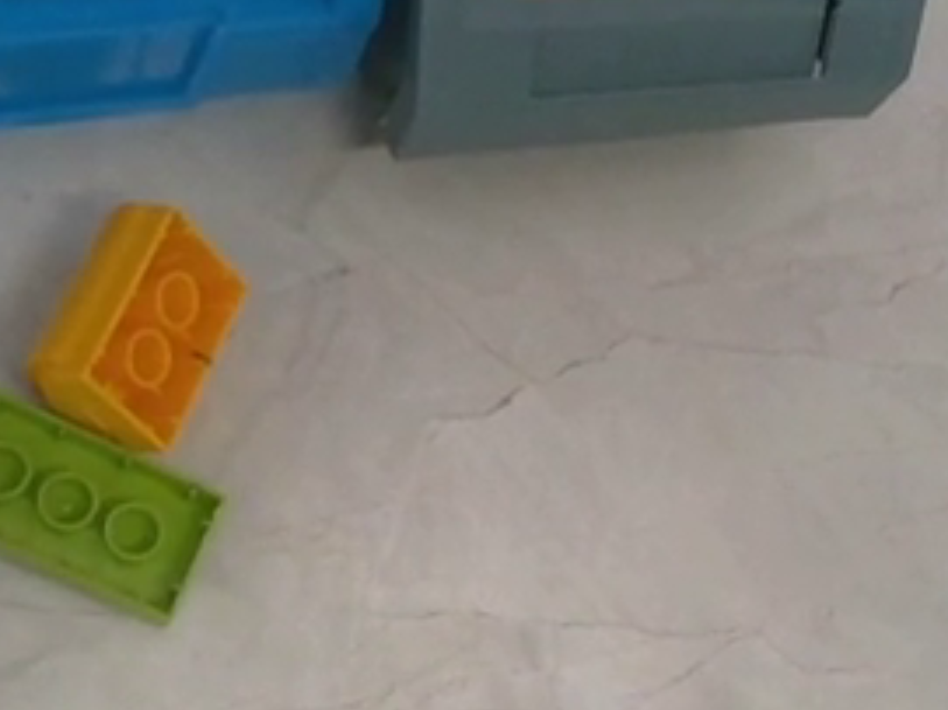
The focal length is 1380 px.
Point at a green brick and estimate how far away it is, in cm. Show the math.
Position in the image: (15, 477)
Opposite edges: (35, 565), (94, 439)
Size in pixels = √((94 − 35)² + (565 − 439)²) = 139 px
True size ≈ 3.1 cm
Depth = focal length × true size ÷ size in pixels = 1380 × 3.1 ÷ 139 = 30.8 cm
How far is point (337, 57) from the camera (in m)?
0.33
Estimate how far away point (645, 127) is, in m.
0.37
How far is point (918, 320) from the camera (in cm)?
41.4
